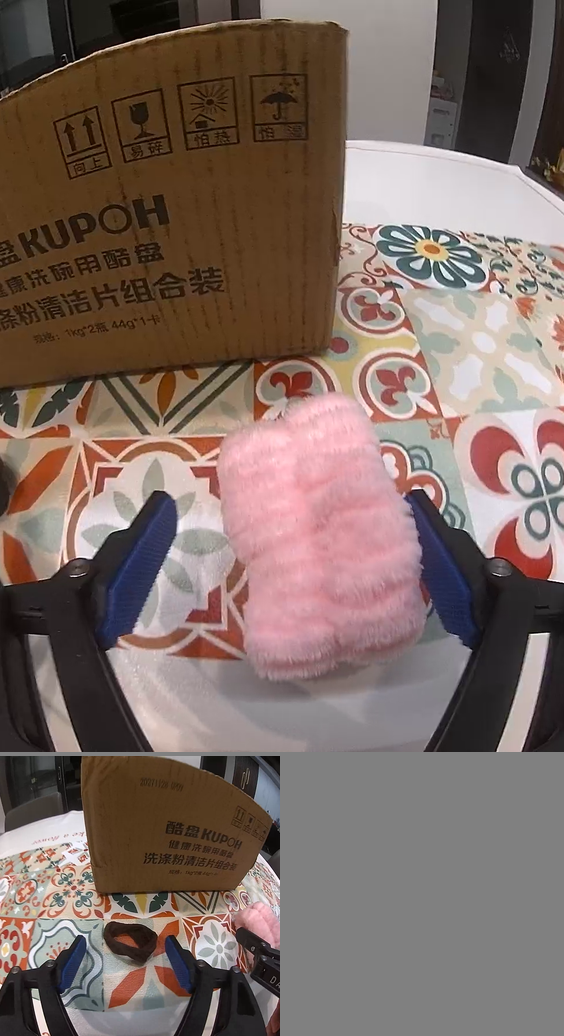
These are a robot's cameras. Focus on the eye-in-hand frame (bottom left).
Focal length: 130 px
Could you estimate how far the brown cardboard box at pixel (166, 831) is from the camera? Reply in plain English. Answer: The estimated depth of the brown cardboard box at pixel (166, 831) from the camera is 105 millimetres.
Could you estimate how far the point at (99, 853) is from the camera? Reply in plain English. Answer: The estimated depth of the point at (99, 853) from the camera is 112 millimetres.
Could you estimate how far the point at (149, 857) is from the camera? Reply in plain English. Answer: The estimated depth of the point at (149, 857) from the camera is 125 millimetres.
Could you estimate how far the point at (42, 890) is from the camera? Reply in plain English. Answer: The estimated depth of the point at (42, 890) from the camera is 159 millimetres.
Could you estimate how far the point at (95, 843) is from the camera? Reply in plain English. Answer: The estimated depth of the point at (95, 843) from the camera is 104 millimetres.
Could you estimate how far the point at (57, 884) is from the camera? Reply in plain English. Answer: The estimated depth of the point at (57, 884) from the camera is 170 millimetres.
